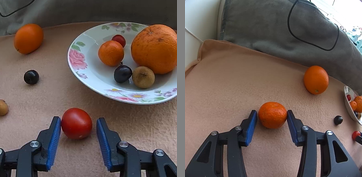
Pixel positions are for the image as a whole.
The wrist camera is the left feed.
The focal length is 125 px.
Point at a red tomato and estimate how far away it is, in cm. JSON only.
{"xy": [76, 123], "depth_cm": 11.2}
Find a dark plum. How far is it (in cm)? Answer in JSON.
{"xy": [31, 76], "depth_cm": 18.4}
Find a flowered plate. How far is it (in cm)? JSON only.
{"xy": [88, 74], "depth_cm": 14.9}
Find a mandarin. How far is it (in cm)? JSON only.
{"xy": [110, 52], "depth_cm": 15.5}
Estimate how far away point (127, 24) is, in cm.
20.1
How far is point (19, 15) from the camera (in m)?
0.29
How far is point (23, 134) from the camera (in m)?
0.14
